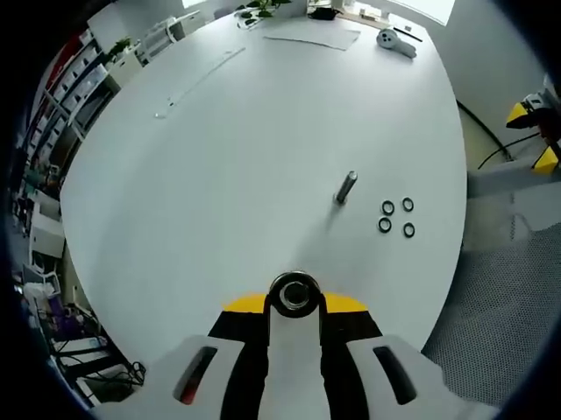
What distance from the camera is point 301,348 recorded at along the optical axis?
0.176 m

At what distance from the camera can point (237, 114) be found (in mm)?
270

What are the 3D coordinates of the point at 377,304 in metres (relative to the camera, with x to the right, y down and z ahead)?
(0.104, 0.112, 0.184)

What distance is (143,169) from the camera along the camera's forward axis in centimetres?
25.6

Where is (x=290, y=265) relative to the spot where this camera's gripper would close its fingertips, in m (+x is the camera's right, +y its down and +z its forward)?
(0.002, 0.010, 0.078)

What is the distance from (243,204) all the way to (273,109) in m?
0.165

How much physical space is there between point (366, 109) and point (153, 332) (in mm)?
506

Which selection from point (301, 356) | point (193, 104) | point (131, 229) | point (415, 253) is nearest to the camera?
point (301, 356)

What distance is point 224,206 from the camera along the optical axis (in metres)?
0.226

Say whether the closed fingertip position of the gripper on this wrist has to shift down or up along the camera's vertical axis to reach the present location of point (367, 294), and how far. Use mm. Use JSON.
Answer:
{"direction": "down", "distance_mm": 47}

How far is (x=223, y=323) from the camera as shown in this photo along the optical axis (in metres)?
0.075

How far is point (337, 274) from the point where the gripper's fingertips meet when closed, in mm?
95

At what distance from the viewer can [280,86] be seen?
28.6 cm

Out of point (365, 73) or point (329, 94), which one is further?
point (365, 73)

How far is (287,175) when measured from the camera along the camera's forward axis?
23.3 centimetres

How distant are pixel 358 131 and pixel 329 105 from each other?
0.070 metres

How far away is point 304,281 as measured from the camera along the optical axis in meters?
0.116

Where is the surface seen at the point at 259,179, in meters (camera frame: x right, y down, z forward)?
(-0.041, -0.041, 0.233)

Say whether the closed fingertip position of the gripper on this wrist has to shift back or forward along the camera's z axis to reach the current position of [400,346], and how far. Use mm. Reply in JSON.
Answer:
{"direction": "back", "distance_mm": 75}

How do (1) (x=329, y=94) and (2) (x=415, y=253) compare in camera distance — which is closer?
(2) (x=415, y=253)

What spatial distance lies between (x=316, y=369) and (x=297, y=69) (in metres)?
0.514

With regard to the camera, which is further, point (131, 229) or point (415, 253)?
point (131, 229)

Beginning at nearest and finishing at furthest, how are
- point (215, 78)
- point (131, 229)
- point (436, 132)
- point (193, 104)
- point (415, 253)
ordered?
point (415, 253), point (131, 229), point (436, 132), point (193, 104), point (215, 78)

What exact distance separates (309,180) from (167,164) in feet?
0.765

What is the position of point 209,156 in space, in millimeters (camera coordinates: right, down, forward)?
(-122, -83, 249)

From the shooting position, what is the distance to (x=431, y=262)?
192mm

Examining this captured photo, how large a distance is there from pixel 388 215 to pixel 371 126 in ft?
0.479
